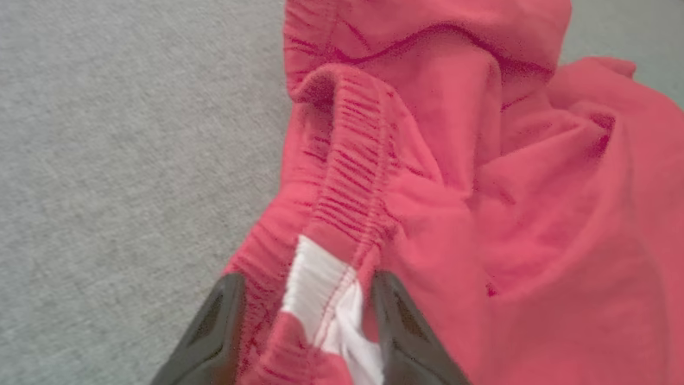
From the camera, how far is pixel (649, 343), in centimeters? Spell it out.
Thirteen centimetres
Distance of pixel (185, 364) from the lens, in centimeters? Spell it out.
Seven centimetres
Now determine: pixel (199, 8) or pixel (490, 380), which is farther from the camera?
Pixel (199, 8)
